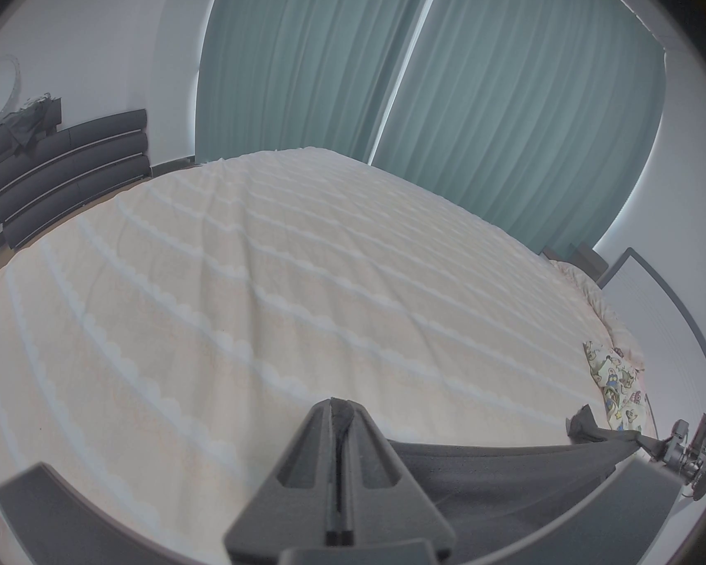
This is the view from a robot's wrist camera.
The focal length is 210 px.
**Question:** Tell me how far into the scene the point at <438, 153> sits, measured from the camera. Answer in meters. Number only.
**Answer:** 1.200

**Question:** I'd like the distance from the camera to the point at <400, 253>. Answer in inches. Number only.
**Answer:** 15.7

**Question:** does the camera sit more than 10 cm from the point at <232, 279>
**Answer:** yes

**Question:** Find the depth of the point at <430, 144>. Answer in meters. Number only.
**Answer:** 1.182

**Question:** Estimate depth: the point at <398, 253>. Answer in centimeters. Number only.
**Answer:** 39.6

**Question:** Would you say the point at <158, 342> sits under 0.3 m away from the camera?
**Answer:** yes

